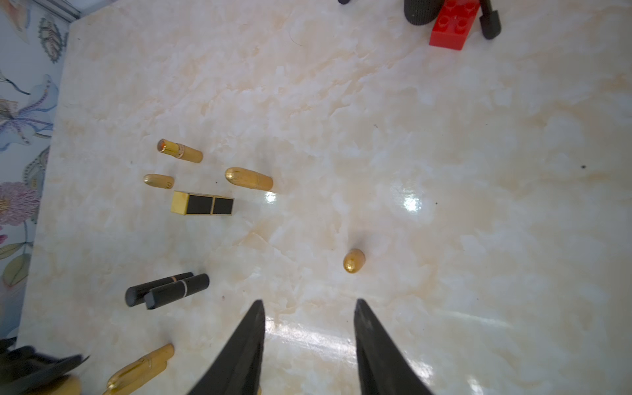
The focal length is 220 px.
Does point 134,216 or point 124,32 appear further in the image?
point 124,32

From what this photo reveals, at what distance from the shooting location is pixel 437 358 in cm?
20.2

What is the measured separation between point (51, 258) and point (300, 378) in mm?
562

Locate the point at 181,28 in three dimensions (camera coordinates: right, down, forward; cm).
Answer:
(-22.0, -25.9, 38.3)

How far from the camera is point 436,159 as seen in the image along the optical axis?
0.721 feet

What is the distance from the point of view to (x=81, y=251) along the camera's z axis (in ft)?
1.371

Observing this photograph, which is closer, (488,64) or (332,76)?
(488,64)

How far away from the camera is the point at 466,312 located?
0.198 meters

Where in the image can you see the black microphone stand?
[421, 12]

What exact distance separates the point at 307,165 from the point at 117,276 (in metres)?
0.377

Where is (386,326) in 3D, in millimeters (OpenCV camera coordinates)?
(78, 127, 219)

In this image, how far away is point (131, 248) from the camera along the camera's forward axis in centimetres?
36.8

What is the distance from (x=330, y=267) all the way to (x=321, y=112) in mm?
170

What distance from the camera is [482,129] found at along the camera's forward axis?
0.684 ft

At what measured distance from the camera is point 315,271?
0.252 m

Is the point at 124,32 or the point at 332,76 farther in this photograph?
the point at 124,32

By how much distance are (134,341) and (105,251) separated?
15.7 cm

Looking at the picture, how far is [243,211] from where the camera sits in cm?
29.6
